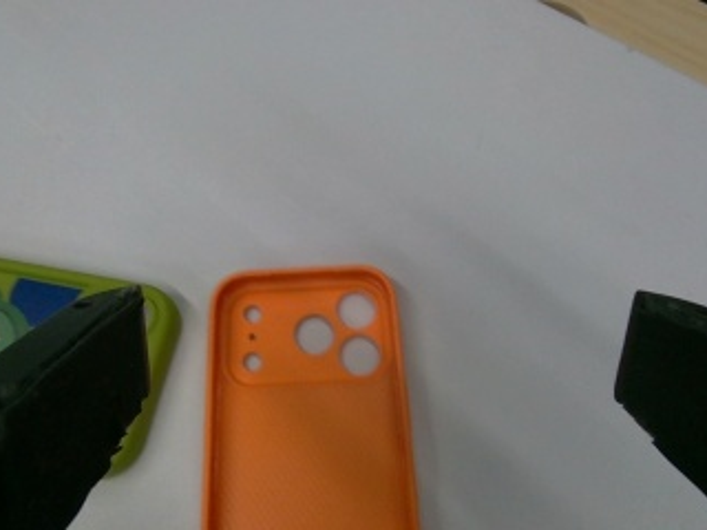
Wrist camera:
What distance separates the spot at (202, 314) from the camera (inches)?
8in from the camera.
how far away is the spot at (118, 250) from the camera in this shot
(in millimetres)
Maybe 211mm.
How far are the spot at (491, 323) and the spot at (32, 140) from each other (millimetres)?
My estimate is 239mm.
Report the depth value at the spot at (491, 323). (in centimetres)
Maybe 20cm.
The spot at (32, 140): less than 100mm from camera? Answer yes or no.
no
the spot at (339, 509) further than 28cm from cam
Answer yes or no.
no
